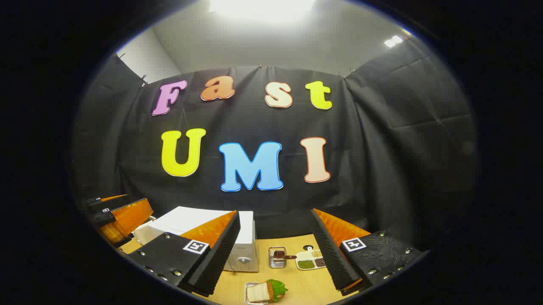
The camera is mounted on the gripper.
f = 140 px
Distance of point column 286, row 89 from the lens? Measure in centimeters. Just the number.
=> 82.0
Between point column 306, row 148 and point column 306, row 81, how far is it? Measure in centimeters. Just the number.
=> 59.6
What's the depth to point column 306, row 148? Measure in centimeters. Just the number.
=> 79.1
